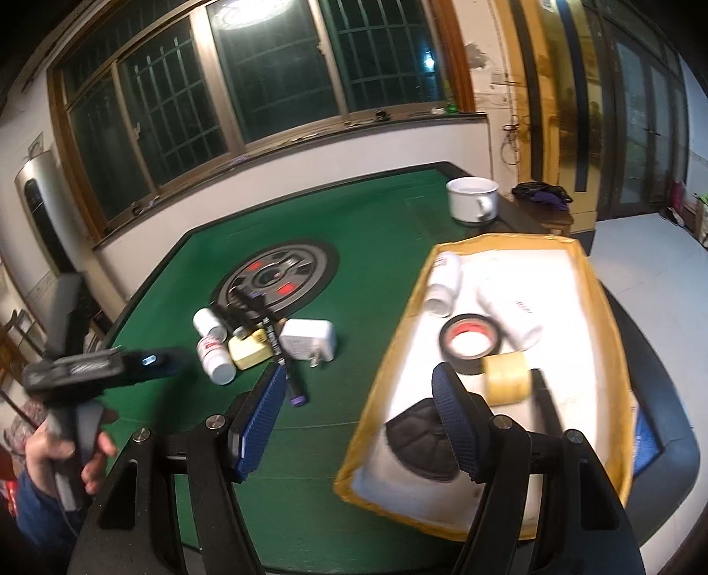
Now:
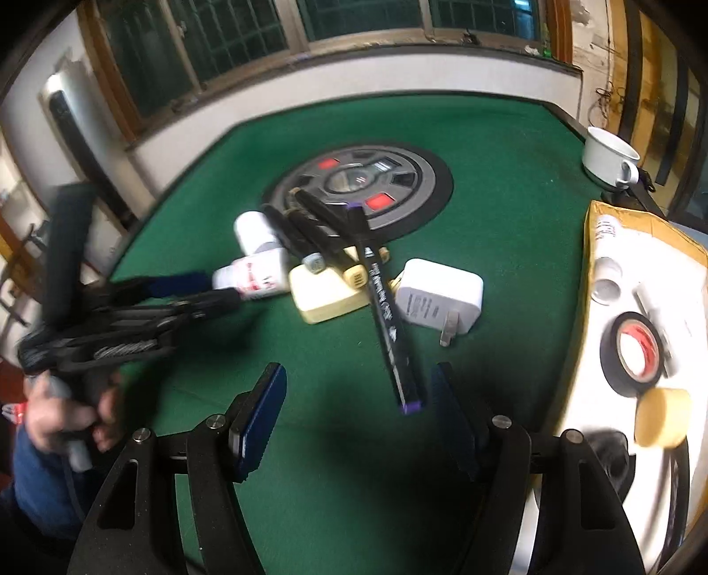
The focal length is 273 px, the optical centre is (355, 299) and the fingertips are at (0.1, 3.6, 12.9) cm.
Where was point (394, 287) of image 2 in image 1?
[281, 338]
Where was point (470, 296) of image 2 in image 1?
[322, 333]
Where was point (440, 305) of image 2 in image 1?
[307, 343]
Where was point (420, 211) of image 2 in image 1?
[312, 290]
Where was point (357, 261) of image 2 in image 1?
[260, 326]
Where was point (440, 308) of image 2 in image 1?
[307, 345]
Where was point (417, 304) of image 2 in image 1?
[295, 345]
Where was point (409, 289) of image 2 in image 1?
[286, 336]
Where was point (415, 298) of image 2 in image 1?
[292, 342]
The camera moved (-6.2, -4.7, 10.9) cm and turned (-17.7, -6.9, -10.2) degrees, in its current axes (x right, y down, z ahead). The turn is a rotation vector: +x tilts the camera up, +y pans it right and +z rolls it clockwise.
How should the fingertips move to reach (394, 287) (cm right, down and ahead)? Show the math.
Match in image 1: (281, 338)
Lens distortion: small
With the camera's turn undone = (281, 338) rotated by (17.7, 6.9, 10.2) degrees = (317, 243)
Disparity in x = 317 - 394 = -77 px
Pixels from centre = 317 - 355 = -38 px
Depth = (focal length * move right - pixels from centre * move ahead) / disparity = (273 * (-6.2) - (-38) * 10.9) / (-77) = (-1692.6 - (-414.2)) / (-77) = -1278.4 / (-77) = 16.6 cm
Right of the camera = (x - centre x) * depth / focal length = (394 - 355) * 16.6 / 273 = 2.4 cm
Down from the camera = (y - centre y) * depth / focal length = (287 - 299) * 16.6 / 273 = -0.7 cm
From the fingertips = (right, down, depth) - fingertips = (2.4, -0.7, 16.6) - (0.1, 3.6, 12.9) = (2.3, -4.3, 3.7) cm
Would the fingertips close on that exact spot? no
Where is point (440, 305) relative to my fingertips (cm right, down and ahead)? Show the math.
Match in image 1: (307, 343)
Lens distortion: small
With the camera's turn undone = (307, 343) rotated by (17.7, 6.9, 10.2) degrees = (341, 252)
Disparity in x = 341 - 440 = -99 px
Pixels from centre = 341 - 355 = -14 px
Depth = (focal length * move right - pixels from centre * move ahead) / disparity = (273 * (-6.2) - (-14) * 10.9) / (-99) = (-1692.6 - (-152.6)) / (-99) = -1540 / (-99) = 15.6 cm
Right of the camera: about 5.0 cm
Down from the camera: about 0.4 cm
From the fingertips = (right, down, depth) - fingertips = (5.0, 0.4, 15.6) - (0.1, 3.6, 12.9) = (4.9, -3.2, 2.7) cm
Would the fingertips close on that exact spot? no
